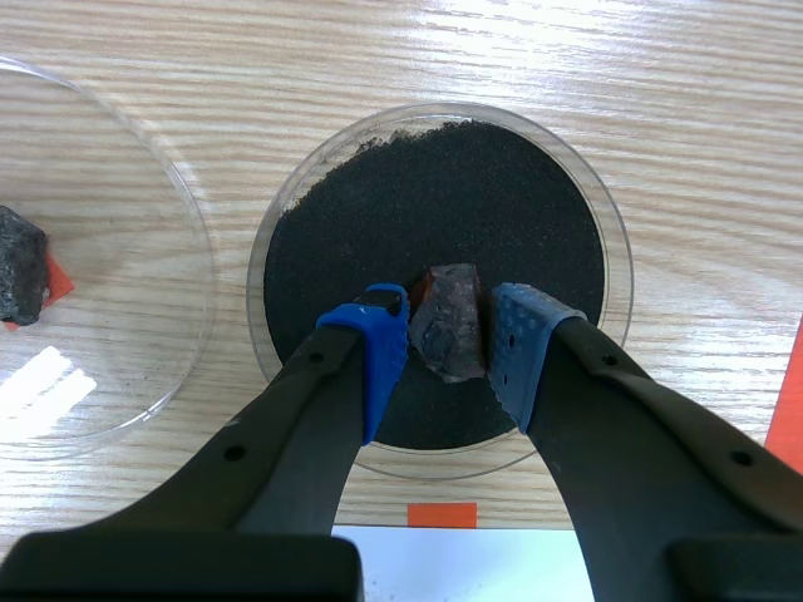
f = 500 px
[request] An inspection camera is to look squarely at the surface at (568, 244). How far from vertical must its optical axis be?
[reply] approximately 3°
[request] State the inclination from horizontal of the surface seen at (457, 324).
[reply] approximately 6°
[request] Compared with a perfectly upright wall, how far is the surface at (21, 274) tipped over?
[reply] approximately 1°
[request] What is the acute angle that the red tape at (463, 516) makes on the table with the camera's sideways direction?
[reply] approximately 2°
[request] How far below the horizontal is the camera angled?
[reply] approximately 77°
